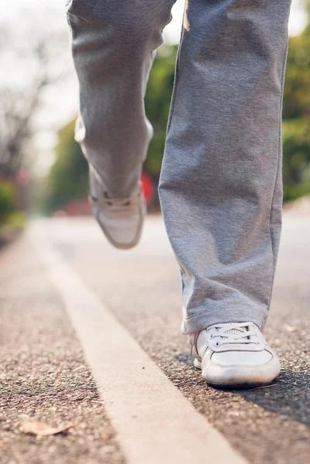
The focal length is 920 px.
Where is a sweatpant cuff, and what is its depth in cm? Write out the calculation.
Pixel: (222, 319)
Edges: (182, 322), (267, 314)
Size in pixels = √((267 - 182)² + (322 - 314)²) = 85 px
Real size ≈ 12.2 cm
Distance from the camera = focal length × real size / size in pixels = 920 × 12.2 / 85 = 132.0 cm
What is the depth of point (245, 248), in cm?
134.9
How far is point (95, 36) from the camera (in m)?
1.424
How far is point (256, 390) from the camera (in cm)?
122.5
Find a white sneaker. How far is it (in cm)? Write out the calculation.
Pixel: (234, 356)
Edges: (190, 342), (279, 370)
Size in pixels = √((279 - 190)² + (370 - 342)²) = 93 px
Real size ≈ 12.8 cm
Distance from the camera = focal length × real size / size in pixels = 920 × 12.8 / 93 = 126.6 cm
